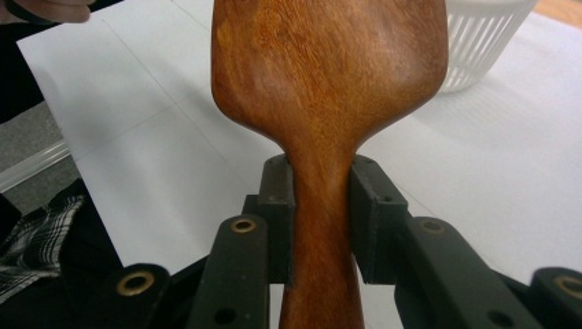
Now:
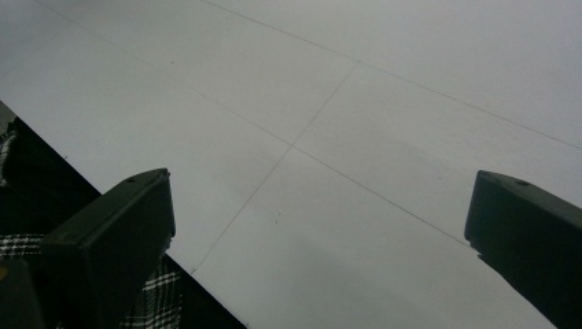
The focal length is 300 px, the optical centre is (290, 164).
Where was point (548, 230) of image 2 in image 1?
on the gripper
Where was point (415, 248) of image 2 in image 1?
out of view
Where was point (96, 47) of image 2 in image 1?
[194, 144]
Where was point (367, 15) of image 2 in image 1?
[515, 205]
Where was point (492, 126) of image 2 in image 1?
out of view
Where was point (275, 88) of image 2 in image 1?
hidden
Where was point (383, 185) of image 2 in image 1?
out of view
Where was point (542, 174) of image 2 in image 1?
out of view
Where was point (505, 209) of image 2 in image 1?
on the gripper
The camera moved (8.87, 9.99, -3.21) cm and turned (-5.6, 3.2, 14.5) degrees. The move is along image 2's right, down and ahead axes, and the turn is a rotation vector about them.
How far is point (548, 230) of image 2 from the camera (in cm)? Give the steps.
In image 1: it moves with the camera, so can't triangulate
Depth by eye ≈ 6.7 cm
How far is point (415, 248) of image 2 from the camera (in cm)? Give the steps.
In image 1: out of view, so can't triangulate
Depth by eye ≈ 17.5 cm
